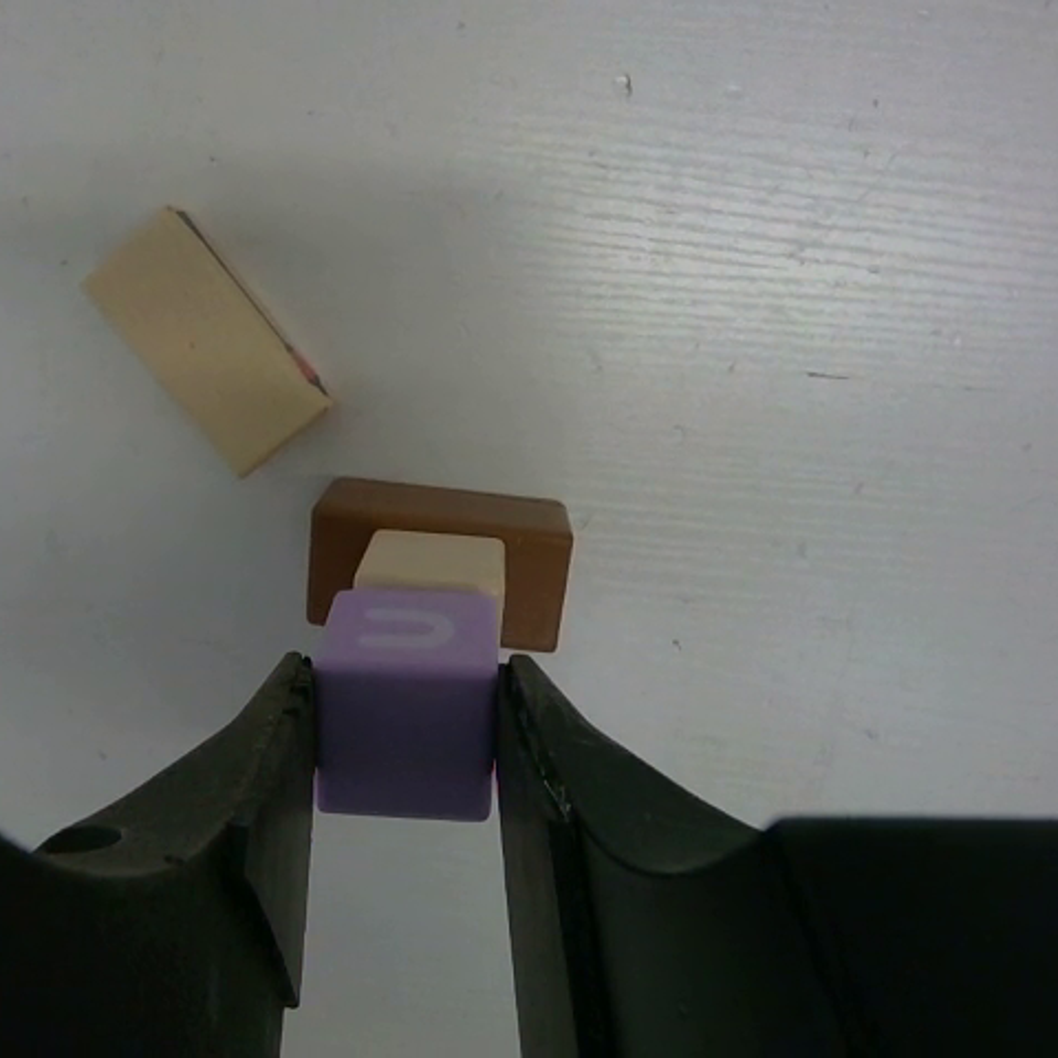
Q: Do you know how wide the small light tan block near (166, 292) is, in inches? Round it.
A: 1 inch
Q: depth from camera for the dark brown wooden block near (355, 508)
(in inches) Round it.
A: 8 inches
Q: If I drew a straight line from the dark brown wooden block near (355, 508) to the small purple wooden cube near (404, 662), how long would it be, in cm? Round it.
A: 7 centimetres
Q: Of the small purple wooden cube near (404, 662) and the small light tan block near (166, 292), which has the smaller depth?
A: The small purple wooden cube
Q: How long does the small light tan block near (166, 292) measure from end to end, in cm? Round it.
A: 6 centimetres
